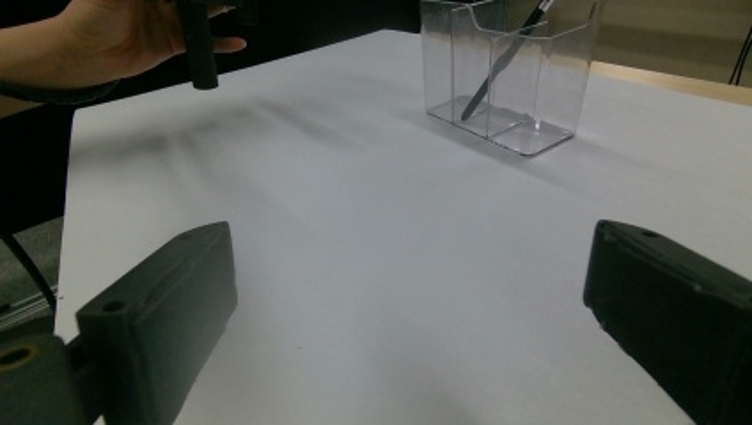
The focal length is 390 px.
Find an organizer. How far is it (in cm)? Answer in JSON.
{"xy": [504, 57], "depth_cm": 26.3}
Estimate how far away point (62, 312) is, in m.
0.21
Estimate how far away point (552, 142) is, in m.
0.29
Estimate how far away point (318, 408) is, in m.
0.15
